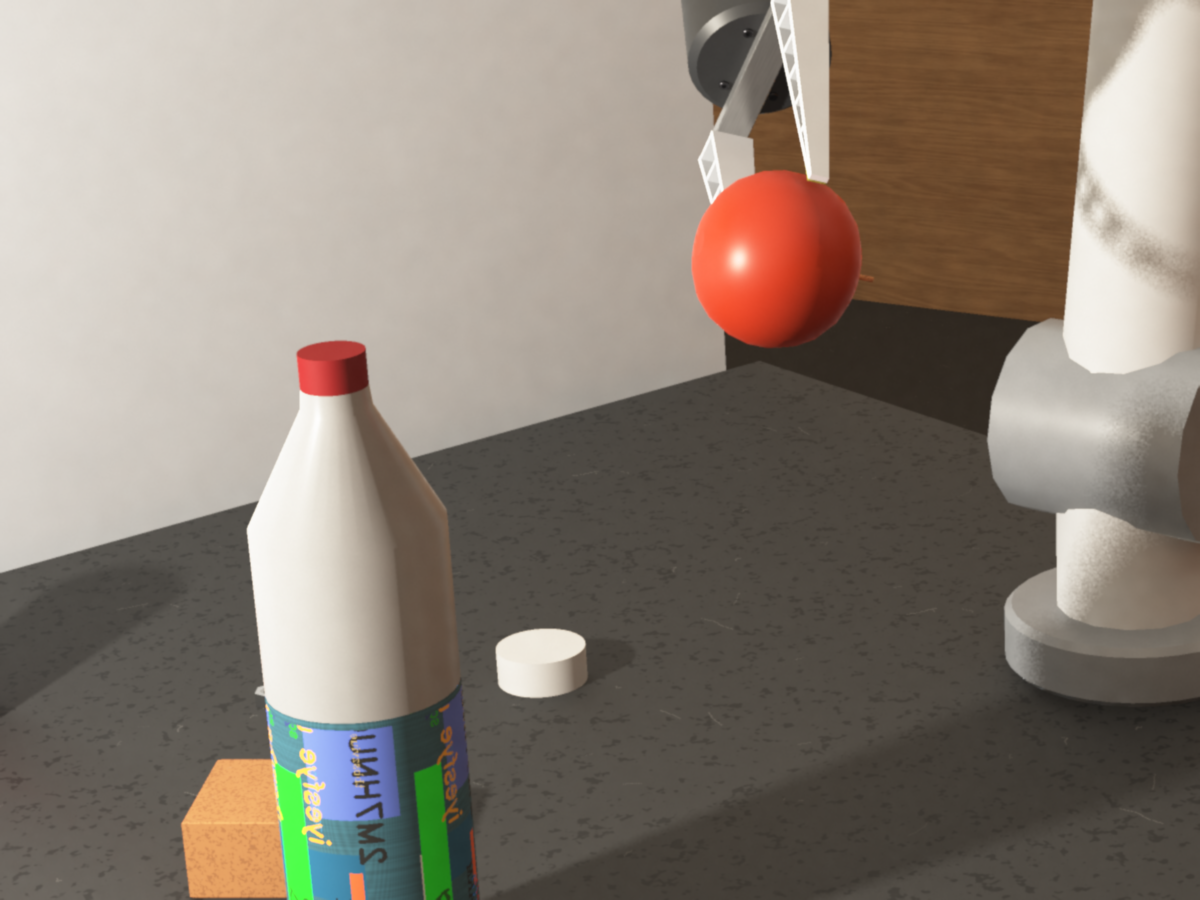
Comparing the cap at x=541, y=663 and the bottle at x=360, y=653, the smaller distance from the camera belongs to the bottle.
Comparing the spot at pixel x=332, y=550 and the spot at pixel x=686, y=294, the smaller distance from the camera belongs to the spot at pixel x=332, y=550.
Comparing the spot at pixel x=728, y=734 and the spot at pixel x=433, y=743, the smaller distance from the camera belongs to the spot at pixel x=433, y=743.
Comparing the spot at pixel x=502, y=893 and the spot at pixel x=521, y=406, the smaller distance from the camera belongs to the spot at pixel x=502, y=893.
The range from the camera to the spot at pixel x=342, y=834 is 1.27 m.
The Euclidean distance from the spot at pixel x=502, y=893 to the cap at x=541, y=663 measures 0.24 m.
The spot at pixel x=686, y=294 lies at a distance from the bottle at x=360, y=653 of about 1.05 m.
